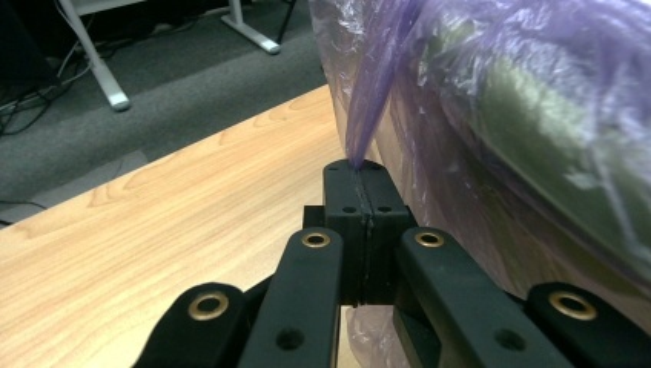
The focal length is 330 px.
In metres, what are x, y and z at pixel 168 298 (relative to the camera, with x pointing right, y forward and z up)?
(-0.108, 0.227, -0.078)

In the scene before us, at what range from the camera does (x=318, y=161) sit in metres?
0.32

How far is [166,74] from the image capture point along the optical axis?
1.57 m

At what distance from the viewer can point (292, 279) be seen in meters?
0.06

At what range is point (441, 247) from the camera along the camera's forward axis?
7.2 cm

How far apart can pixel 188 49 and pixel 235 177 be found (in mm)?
1700

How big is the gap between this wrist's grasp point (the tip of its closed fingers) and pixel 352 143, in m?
0.02

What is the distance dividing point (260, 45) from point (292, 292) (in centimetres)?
187.4

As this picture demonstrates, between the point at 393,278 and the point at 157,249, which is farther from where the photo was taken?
the point at 157,249

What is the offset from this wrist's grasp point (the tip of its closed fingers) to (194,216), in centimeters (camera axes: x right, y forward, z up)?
(-11.7, 16.0, -2.5)

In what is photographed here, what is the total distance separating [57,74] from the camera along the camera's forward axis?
143.5 centimetres

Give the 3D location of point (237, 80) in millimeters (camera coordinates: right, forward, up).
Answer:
(-415, 1561, 488)

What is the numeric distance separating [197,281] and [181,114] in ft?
4.29

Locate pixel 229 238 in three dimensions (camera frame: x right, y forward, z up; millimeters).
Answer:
(-75, 259, -42)

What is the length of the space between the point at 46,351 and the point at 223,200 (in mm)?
147

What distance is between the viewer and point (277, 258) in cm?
25.0

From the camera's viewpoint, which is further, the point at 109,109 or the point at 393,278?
the point at 109,109

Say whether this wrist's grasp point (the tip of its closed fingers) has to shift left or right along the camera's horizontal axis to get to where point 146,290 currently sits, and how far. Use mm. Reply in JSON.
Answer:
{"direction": "left", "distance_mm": 134}

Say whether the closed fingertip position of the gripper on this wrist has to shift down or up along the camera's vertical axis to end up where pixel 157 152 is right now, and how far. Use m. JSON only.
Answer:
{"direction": "up", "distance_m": 0.120}

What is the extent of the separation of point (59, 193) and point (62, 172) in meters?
0.10

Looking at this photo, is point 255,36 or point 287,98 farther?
point 255,36

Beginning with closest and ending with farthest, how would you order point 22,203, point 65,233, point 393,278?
point 393,278 < point 65,233 < point 22,203

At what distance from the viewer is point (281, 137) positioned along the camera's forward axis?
13.41 inches

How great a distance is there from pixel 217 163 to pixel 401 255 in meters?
0.27

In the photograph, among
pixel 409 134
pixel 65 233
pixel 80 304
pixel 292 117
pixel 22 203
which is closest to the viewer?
pixel 409 134

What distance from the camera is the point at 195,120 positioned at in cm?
136.0

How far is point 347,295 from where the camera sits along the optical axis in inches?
3.42
